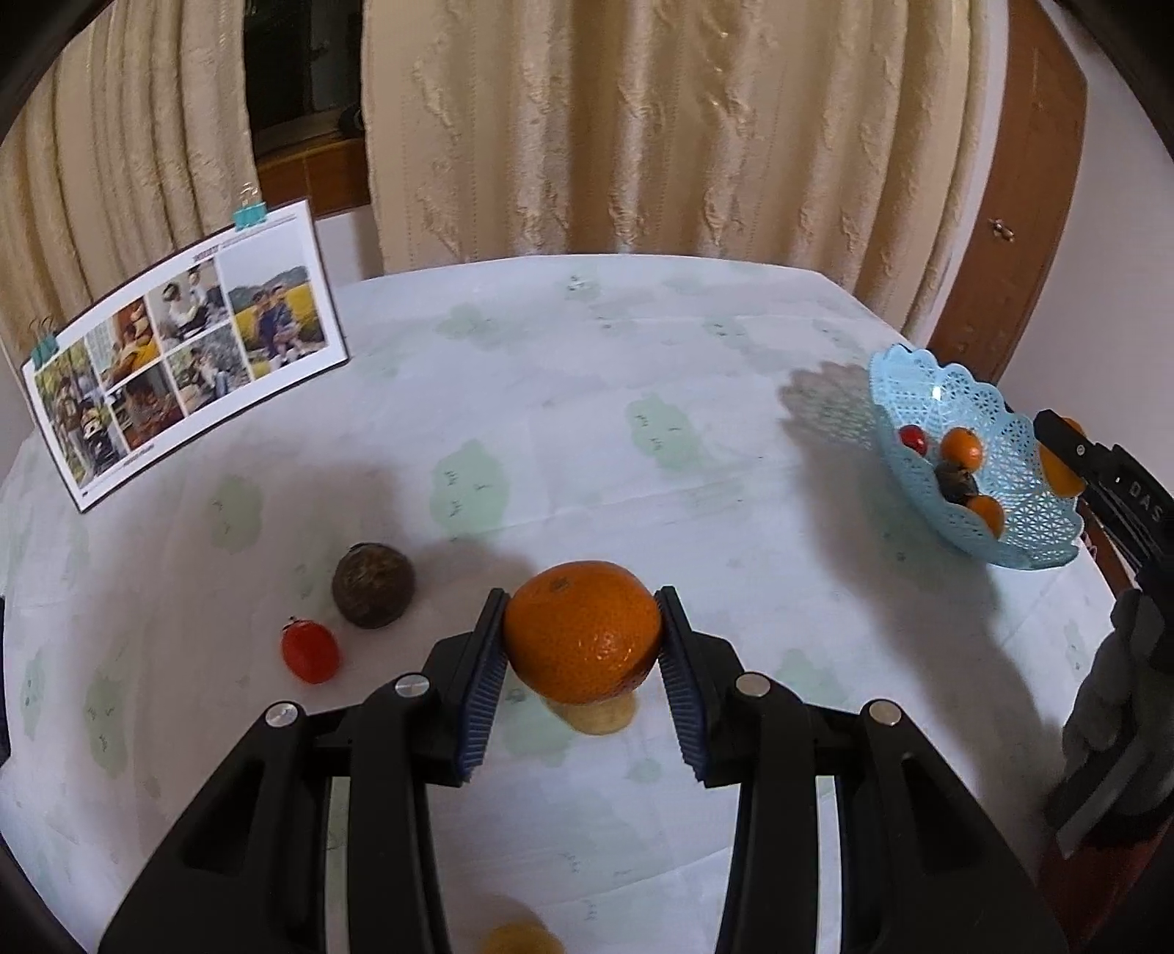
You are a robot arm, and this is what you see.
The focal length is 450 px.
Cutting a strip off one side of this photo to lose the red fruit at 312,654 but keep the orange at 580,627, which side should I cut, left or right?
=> left
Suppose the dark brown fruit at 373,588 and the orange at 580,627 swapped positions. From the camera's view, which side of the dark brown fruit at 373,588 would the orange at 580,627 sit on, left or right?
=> left
